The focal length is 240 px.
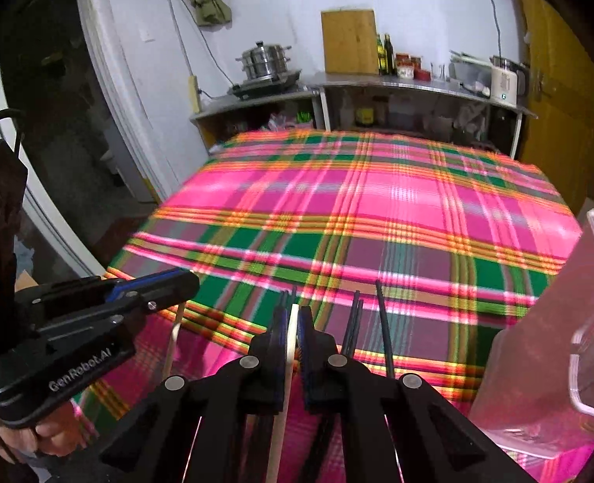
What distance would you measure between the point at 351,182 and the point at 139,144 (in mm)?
1148

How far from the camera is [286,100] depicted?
41.13 inches

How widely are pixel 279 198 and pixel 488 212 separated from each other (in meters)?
0.286

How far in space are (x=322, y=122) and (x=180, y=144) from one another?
76.3cm

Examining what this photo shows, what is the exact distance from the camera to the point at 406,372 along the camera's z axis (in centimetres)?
14.6

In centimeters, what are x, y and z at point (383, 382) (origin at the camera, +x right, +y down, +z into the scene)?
(3.0, 4.8, 6.9)

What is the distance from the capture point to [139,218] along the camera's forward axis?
1.721 meters

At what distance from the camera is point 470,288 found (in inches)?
7.08

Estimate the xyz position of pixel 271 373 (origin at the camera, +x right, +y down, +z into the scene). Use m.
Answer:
(-0.008, 0.045, 0.073)

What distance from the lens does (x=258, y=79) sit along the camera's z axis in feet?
3.312

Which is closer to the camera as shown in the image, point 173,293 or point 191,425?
point 191,425

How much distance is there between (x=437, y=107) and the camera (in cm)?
107.2

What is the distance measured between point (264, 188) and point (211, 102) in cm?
127.6

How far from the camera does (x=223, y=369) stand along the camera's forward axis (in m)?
0.071

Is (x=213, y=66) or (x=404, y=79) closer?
(x=404, y=79)

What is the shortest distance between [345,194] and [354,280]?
0.422ft

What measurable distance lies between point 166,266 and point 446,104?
1.536m

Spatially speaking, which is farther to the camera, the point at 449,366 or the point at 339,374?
the point at 449,366

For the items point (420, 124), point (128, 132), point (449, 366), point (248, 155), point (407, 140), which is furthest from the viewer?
point (420, 124)

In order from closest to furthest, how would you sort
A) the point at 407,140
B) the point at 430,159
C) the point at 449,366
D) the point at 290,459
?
the point at 290,459 < the point at 449,366 < the point at 430,159 < the point at 407,140

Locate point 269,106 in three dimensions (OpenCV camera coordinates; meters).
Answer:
(-0.142, -0.743, 1.168)

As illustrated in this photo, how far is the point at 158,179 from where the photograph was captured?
1114 millimetres

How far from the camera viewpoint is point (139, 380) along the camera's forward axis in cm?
16.8
